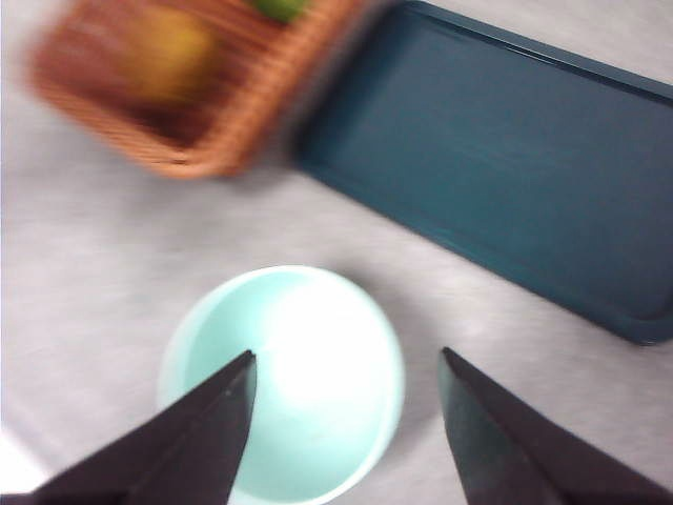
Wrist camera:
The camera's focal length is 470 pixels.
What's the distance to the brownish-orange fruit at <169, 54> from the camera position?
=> It's about 32.3 centimetres away.
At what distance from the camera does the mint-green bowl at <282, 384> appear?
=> About 29.0 centimetres from the camera.
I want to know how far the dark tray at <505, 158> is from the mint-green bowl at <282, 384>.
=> Roughly 20.2 centimetres in a straight line.
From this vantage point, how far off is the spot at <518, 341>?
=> I'd say 27.3 centimetres.
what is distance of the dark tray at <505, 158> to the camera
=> Maybe 30.9 centimetres.
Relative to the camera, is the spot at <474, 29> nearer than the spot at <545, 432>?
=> no
